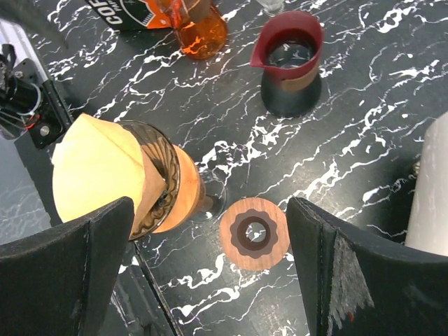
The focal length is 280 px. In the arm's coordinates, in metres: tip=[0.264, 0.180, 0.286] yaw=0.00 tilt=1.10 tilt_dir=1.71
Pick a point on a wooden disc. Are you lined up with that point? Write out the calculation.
Wooden disc: at (262, 257)
Spot straight below the gripper: (259, 217)
Offset right in the image ≈ 0.002 m
Offset up in the image ≈ -0.053 m
Image right, in the arm's axes = (cos(yaw), sin(yaw)) = (cos(0.00), sin(0.00)) = (1.000, 0.000)
Image up, in the arm's axes = (-sin(yaw), cos(yaw)) = (0.000, 1.000)
Move = offset right · image right + offset up · image up = 0.002 · (1.000, 0.000) + (-0.053) · (0.000, 1.000) = (0.002, -0.053) m
Goal = tip + move = (0.264, 0.180) + (0.002, -0.053) = (0.266, 0.127) m
Distance to move = √(0.002² + (-0.053)²) = 0.053 m
Lined up (within 0.02 m)? 0.053 ≥ 0.02, so no
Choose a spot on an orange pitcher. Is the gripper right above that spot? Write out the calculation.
Orange pitcher: at (198, 24)
Spot straight below the gripper: (259, 217)
Offset right in the image ≈ -0.076 m
Offset up in the image ≈ 0.281 m
Image right, in the arm's axes = (cos(yaw), sin(yaw)) = (cos(0.00), sin(0.00)) = (1.000, 0.000)
Image up, in the arm's axes = (-sin(yaw), cos(yaw)) = (0.000, 1.000)
Move = offset right · image right + offset up · image up = -0.076 · (1.000, 0.000) + 0.281 · (0.000, 1.000) = (-0.076, 0.281) m
Goal = tip + move = (0.264, 0.180) + (-0.076, 0.281) = (0.188, 0.461) m
Distance to move = √((-0.076)² + 0.281²) = 0.291 m
Lined up (within 0.02 m)? 0.291 ≥ 0.02, so no
